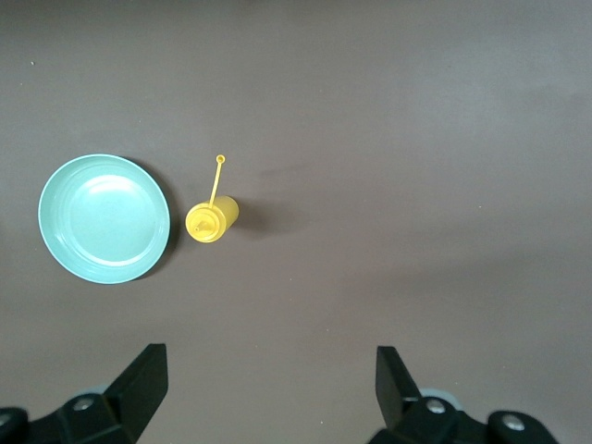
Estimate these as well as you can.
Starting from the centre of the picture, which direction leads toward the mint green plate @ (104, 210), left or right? Left.
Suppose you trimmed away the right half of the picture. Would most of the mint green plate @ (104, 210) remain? Yes.
